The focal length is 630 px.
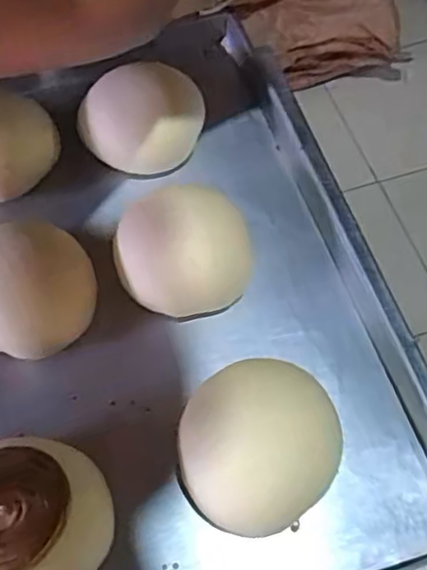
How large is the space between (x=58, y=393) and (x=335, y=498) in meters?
0.19

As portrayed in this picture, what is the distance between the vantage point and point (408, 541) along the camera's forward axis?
359 mm

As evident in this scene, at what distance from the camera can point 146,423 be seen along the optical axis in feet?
1.31

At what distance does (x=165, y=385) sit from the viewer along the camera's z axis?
1.342 ft

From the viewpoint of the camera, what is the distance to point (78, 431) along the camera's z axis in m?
0.40

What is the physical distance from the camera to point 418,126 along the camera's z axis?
1.79 m

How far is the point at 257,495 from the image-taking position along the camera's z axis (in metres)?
0.34

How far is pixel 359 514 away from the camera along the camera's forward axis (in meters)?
0.37

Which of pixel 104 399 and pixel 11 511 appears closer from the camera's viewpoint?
pixel 11 511

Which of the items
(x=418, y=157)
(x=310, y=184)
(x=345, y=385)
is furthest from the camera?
(x=418, y=157)

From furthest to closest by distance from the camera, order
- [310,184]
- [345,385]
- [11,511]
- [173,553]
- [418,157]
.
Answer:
[418,157] → [310,184] → [345,385] → [173,553] → [11,511]

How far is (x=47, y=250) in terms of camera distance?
42.1 cm

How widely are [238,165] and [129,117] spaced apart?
0.307 feet

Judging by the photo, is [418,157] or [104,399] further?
[418,157]

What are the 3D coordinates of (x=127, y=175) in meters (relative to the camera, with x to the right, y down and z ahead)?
(-0.066, -0.084, 0.487)

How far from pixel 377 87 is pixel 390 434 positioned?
64.91 inches

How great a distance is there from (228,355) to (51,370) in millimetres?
125

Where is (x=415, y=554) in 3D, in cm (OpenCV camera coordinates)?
(11.6, 15.5, 35.6)

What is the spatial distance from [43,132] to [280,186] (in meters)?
0.18

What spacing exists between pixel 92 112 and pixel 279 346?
0.22 metres

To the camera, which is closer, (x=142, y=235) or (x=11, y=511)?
(x=11, y=511)

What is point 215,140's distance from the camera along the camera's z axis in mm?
515

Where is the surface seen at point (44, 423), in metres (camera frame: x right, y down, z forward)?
(-0.112, 0.092, 0.408)
